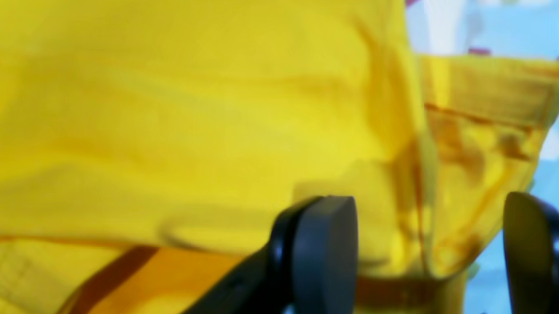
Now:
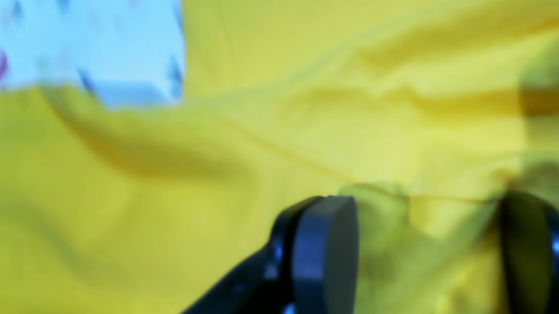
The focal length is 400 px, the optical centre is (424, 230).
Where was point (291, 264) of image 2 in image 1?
on the gripper
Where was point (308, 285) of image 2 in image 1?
on the gripper
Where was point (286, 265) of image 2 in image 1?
on the gripper
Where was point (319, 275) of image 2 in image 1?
on the gripper
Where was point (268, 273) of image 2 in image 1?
on the gripper
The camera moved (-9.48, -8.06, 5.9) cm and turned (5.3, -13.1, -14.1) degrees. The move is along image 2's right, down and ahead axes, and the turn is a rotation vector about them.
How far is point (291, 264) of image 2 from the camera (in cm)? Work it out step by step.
Match in image 1: it moves with the camera, so can't triangulate
Depth ≈ 8.2 cm
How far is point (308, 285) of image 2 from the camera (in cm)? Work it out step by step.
Match in image 1: it moves with the camera, so can't triangulate
Depth ≈ 8.2 cm
